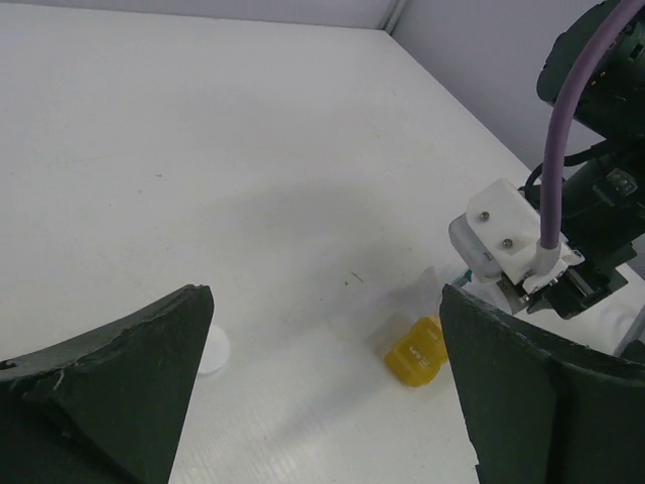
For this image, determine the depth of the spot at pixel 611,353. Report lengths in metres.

roughly 0.481 m

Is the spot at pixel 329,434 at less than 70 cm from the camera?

yes

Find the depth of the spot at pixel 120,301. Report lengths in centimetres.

roughly 29.5 cm

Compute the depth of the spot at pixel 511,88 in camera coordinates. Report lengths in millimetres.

roughly 725 mm

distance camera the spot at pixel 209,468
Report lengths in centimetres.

roughly 25.3 cm

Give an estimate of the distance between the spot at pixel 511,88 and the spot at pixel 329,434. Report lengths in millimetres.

roughly 701 mm

